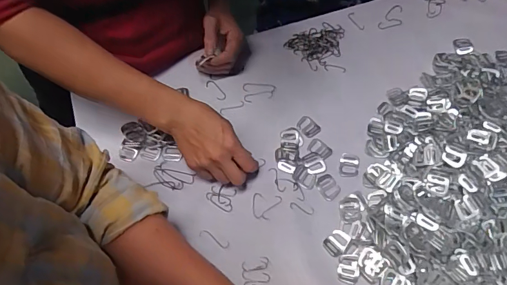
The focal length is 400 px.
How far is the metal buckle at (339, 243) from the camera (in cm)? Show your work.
Endpoints: (345, 232), (329, 254)
Physical span ≈ 3.3 cm
Span in pixels = √((345 − 329)² + (254 − 232)²) = 27 px
Distance from the camera = focal length × physical span / span in pixels = 400 × 3.3 / 27 = 48.9 cm
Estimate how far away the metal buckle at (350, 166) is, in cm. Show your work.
Endpoints: (348, 154), (348, 177)
Physical span ≈ 3.2 cm
Span in pixels = 177 − 154 = 23 px
Distance from the camera = focal length × physical span / span in pixels = 400 × 3.2 / 23 = 55.7 cm
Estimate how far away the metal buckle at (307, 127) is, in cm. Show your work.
Endpoints: (299, 119), (316, 134)
Physical span ≈ 3.3 cm
Span in pixels = √((316 − 299)² + (134 − 119)²) = 23 px
Distance from the camera = focal length × physical span / span in pixels = 400 × 3.3 / 23 = 57.4 cm
